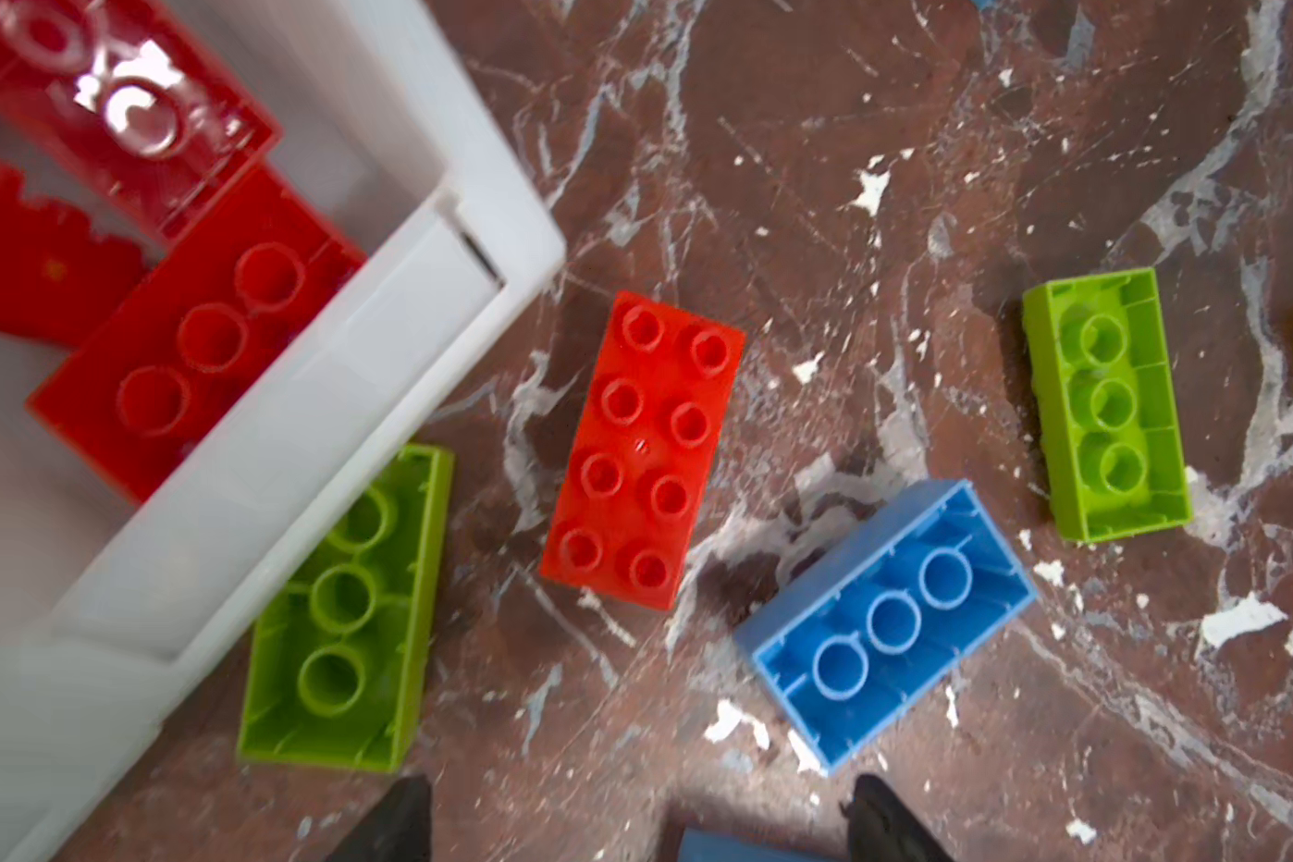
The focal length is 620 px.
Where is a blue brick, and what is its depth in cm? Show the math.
Location: (911, 594)
Edge pixels: (779, 702), (995, 527)
Size in the image = √((995 − 779)² + (702 − 527)²) = 278 px
Actual size ≈ 6.4 cm
Distance from the camera = focal length × actual size ÷ size in the image = 620 × 6.4 ÷ 278 = 14.3 cm
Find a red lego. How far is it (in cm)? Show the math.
Location: (671, 359)
Edge pixels: (577, 433), (710, 470)
Size in the image = √((710 − 577)² + (470 − 433)²) = 138 px
Actual size ≈ 3.1 cm
Distance from the camera = focal length × actual size ÷ size in the image = 620 × 3.1 ÷ 138 = 13.9 cm
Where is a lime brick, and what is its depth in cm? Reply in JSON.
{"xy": [338, 667], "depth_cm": 13.7}
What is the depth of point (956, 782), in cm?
16.9
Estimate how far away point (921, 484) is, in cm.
15.9
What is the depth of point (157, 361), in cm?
12.5
